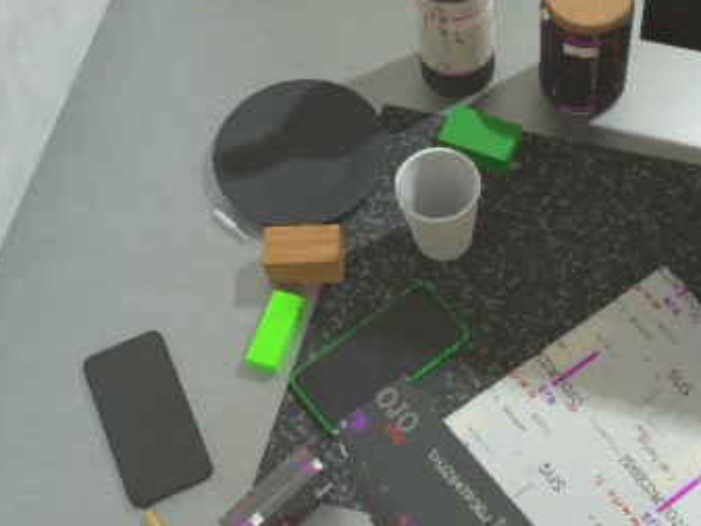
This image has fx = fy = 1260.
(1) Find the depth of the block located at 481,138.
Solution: The block located at 481,138 appears at a camera distance of 121 centimetres.
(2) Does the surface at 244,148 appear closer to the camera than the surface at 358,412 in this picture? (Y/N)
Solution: N
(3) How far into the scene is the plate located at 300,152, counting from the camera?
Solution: The distance between the lens and the plate located at 300,152 is 125 centimetres.
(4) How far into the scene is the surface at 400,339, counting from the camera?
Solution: The camera sees the surface at 400,339 at a depth of 114 centimetres.
